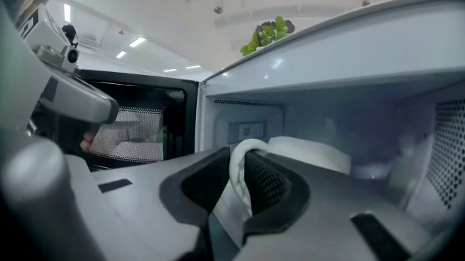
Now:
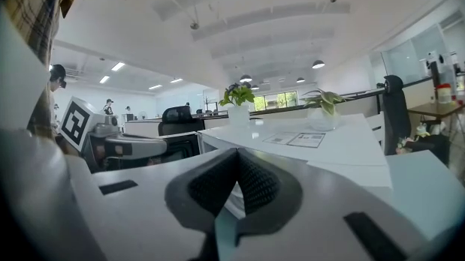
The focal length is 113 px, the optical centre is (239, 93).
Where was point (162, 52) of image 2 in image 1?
[182, 33]
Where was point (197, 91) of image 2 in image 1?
hidden
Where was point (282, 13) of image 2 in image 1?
[310, 12]
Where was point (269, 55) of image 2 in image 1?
hidden
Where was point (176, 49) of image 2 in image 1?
[196, 33]
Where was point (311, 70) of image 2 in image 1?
hidden
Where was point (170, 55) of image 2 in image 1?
[190, 37]
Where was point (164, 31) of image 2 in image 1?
[187, 12]
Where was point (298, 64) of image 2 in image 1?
hidden
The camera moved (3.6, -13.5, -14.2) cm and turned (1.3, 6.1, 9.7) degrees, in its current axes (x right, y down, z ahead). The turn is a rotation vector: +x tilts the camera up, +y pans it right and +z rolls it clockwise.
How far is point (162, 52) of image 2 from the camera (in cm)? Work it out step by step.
In image 1: (182, 33)
Lens distortion: too large to triangulate
Depth by eye ≈ 254.7 cm
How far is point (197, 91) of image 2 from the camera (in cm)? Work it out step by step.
In image 1: hidden, so can't triangulate
Depth by eye ≈ 565.7 cm
